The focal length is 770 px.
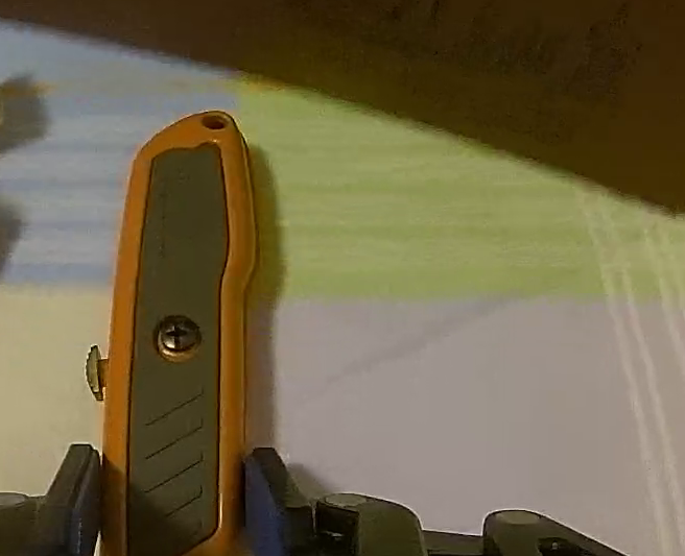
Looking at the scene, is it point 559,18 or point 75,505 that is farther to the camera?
point 559,18

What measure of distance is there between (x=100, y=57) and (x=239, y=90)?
4.9cm

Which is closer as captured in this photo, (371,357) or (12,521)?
(12,521)

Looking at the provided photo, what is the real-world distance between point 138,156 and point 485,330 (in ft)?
0.314

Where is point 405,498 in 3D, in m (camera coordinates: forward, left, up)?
(0.174, -0.016, -0.050)

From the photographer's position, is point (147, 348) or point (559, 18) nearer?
point (147, 348)

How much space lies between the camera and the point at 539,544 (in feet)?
0.289

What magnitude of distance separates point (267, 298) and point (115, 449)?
0.071m

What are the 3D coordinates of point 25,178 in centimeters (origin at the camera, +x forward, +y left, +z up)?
(21.4, 9.2, 2.9)

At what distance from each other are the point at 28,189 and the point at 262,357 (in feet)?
0.285

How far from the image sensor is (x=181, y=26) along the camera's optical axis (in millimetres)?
227

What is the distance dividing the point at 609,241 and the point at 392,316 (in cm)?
7.0

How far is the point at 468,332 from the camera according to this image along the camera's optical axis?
0.197 meters

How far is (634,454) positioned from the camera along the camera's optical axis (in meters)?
0.183

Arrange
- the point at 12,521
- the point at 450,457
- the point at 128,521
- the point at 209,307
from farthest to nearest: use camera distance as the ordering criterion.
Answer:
the point at 450,457, the point at 209,307, the point at 128,521, the point at 12,521

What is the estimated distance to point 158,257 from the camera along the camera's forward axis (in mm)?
158

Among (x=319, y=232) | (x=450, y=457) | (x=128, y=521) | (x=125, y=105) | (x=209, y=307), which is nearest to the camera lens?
(x=128, y=521)

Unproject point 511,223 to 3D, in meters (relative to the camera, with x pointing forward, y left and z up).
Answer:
(0.215, -0.048, 0.015)

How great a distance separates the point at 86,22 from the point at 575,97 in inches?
6.10

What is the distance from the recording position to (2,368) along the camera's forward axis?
18.2 cm

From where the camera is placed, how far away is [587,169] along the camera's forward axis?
0.220 meters

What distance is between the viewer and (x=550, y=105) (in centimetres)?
20.6

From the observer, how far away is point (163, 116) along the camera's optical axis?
9.01 inches
